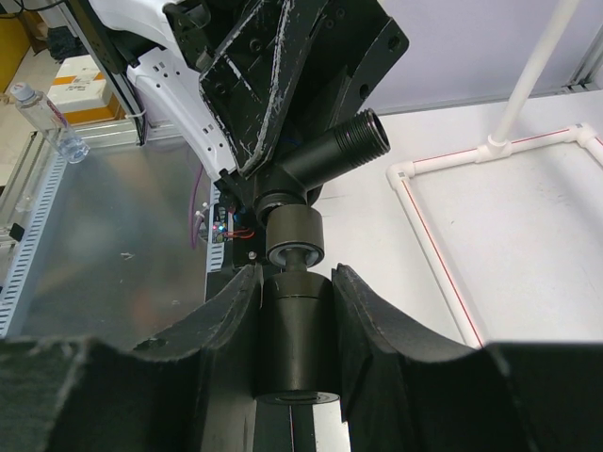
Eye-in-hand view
Which sits further from the lens, the surface at 75,104 or the metal sheet near 104,245?
the surface at 75,104

Which sits further from the lens, the short stubby black cylinder near 297,330 or the threaded stem near 350,144?
the threaded stem

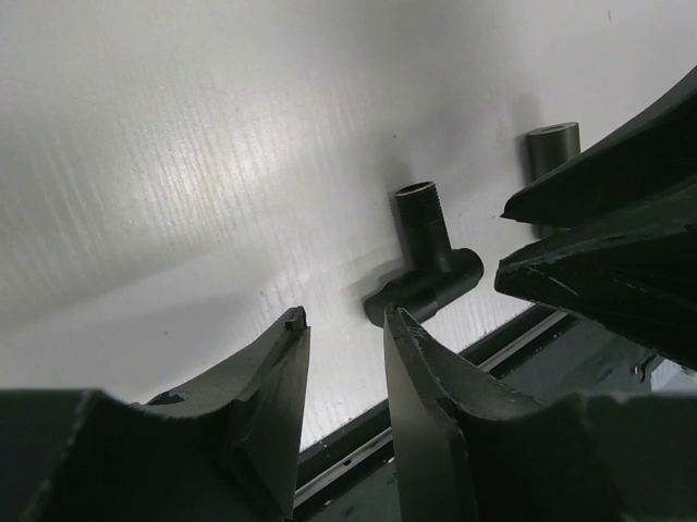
Which sits further from the lens, the surface at 340,92 or the stubby cylinder faucet near 552,147?
the stubby cylinder faucet near 552,147

Which sits further from the lens, the surface at 362,125 or the surface at 93,472?
the surface at 362,125

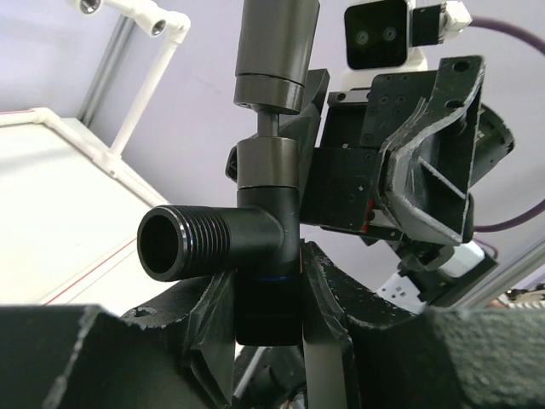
Which sits further from the lens, the surface at 468,250 or the surface at 106,265?
the surface at 106,265

Which sits further from the lens, the surface at 381,228 or the black T-shaped faucet near 266,230?
the surface at 381,228

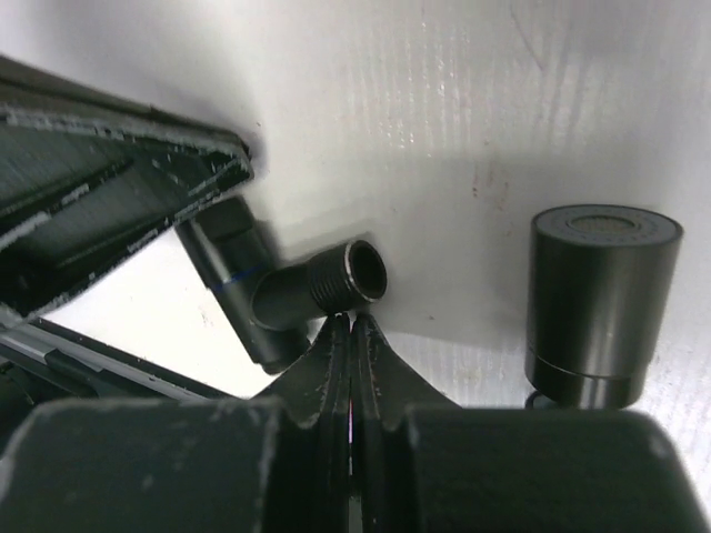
Which sits further from the lens, the surface at 609,94 or the surface at 318,156?
the surface at 318,156

Which sits further from the lens, the stubby cylinder near 602,301 or the surface at 399,338?
the surface at 399,338

